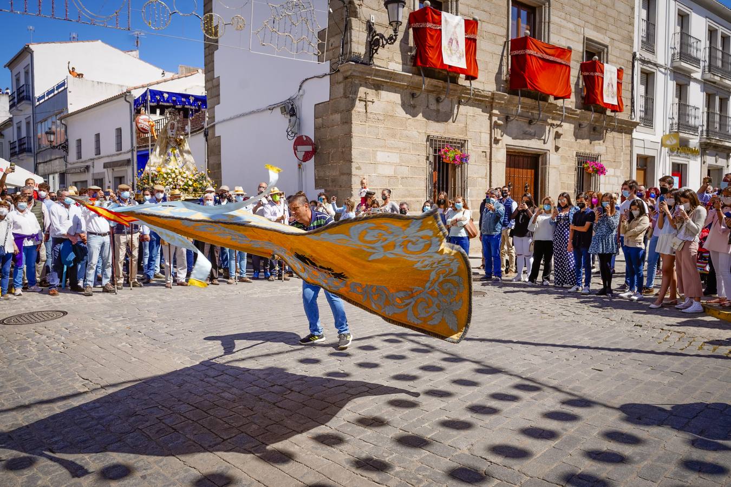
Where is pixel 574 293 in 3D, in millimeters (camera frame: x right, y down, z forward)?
(3980, 945, 9812)

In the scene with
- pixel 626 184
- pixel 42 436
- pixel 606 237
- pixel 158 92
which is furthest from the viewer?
pixel 158 92

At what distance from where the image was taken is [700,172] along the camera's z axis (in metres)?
26.0

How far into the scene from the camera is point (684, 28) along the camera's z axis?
2409 cm

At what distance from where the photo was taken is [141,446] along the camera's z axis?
355 centimetres

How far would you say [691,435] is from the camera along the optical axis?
3.67m

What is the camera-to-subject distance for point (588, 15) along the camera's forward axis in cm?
1861

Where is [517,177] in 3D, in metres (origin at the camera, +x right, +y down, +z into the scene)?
(5.10, -2.22, 17.23)

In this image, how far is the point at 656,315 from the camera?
25.6 feet

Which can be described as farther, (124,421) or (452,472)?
(124,421)

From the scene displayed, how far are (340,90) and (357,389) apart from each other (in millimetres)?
10204

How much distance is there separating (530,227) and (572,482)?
27.6 ft

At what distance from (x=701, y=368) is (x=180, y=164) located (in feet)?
42.5

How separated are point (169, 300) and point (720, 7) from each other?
95.8 ft

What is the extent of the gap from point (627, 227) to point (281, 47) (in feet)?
34.6

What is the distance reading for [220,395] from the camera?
14.6 ft

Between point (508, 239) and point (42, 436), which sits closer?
point (42, 436)

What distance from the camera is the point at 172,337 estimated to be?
6.33 metres

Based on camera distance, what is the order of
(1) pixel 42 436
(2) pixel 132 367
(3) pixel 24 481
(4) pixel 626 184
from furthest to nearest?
(4) pixel 626 184 > (2) pixel 132 367 > (1) pixel 42 436 > (3) pixel 24 481

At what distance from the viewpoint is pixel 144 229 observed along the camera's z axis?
10.5 m

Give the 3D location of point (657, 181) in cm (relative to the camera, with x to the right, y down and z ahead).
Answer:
(1298, -278, 2286)

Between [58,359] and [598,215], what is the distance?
29.0ft

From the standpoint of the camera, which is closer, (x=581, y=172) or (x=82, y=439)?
(x=82, y=439)
